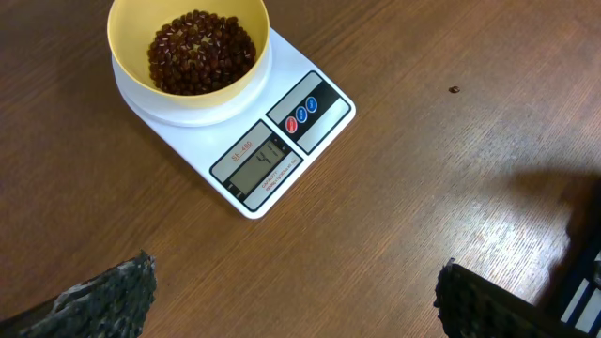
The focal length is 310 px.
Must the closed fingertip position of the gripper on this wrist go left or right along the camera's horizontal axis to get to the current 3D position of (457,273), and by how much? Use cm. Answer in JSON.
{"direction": "right", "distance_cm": 4.7}

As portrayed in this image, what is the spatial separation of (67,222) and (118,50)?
16.0 cm

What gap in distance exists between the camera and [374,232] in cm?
29.3

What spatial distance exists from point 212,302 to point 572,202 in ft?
1.25

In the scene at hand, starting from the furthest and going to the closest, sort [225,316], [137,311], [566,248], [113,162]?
[566,248], [113,162], [225,316], [137,311]

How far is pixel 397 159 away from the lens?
1.026 feet

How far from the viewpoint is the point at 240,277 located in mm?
271

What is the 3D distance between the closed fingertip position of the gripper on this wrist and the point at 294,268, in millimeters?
191

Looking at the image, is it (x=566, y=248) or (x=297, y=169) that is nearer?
(x=297, y=169)

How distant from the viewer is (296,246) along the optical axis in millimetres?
283

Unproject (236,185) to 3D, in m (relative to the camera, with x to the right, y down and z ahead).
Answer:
(-0.057, 0.014, 0.271)

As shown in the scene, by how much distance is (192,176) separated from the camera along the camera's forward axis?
0.29 metres

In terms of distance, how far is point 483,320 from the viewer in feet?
0.25

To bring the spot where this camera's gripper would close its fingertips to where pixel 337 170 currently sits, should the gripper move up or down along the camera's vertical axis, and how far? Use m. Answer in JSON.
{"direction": "up", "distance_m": 0.033}

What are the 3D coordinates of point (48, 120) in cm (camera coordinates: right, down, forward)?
(-24.0, -4.7, 28.7)

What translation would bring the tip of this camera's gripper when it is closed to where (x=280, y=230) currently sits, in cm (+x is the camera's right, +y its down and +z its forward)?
(-1.8, 2.3, 18.9)

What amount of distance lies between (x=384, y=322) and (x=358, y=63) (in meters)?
0.26

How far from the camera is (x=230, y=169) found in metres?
0.27

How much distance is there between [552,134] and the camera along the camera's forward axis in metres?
0.34

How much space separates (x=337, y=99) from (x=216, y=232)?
17.2cm

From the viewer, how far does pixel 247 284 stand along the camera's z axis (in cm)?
27.0

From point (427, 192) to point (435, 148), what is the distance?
0.05m

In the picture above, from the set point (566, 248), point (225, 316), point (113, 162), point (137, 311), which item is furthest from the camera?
point (566, 248)

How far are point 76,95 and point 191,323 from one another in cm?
24.3

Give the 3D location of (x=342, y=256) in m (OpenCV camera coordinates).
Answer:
(0.039, 0.081, 0.284)

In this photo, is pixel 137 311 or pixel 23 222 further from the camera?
pixel 23 222

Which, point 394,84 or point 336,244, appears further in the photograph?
point 394,84
